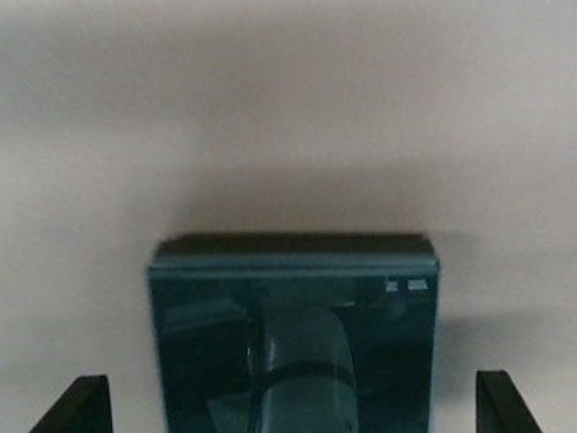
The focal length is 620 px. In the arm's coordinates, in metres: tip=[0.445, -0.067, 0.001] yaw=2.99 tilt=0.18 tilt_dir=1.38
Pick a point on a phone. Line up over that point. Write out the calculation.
Phone: at (291, 318)
Spot straight below the gripper: (293, 384)
Error right in the image: about 0.000 m
Error up in the image: about 0.024 m
Image right, in the arm's axes = (cos(yaw), sin(yaw)) = (cos(2.99), sin(2.99)) = (-0.989, 0.151)
Image up, in the arm's axes = (-sin(yaw), cos(yaw)) = (-0.151, -0.989)
Move = error right * image right + error up * image up = 0.000 * (-0.989, 0.151) + 0.024 * (-0.151, -0.989) = (-0.004, -0.024) m
New position = tip + move = (0.445, -0.067) + (-0.004, -0.024) = (0.441, -0.091) m
Distance to move = sqrt((-0.004)^2 + (-0.024)^2) = 0.024 m
Lined up to begin with (within 0.02 m)? 0.024 >= 0.02, so no
